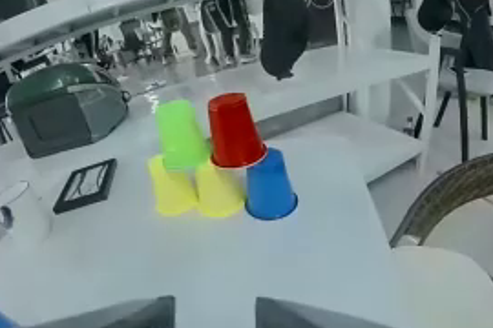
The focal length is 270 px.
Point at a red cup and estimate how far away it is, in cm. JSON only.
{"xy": [234, 128], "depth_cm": 31.7}
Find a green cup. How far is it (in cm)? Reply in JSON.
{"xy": [179, 132], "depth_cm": 34.5}
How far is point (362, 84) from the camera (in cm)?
89.3
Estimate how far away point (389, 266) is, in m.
0.245
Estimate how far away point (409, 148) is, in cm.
119.1
